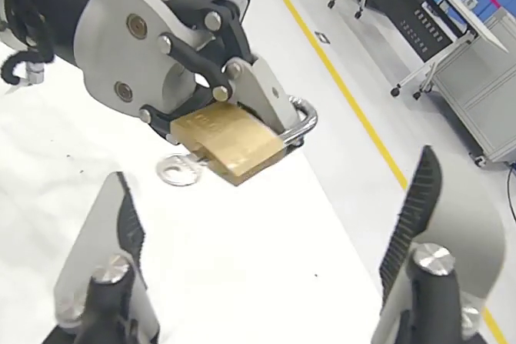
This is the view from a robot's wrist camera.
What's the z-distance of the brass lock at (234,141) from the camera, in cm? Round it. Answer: 17 centimetres.
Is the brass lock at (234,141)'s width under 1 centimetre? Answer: Nope.
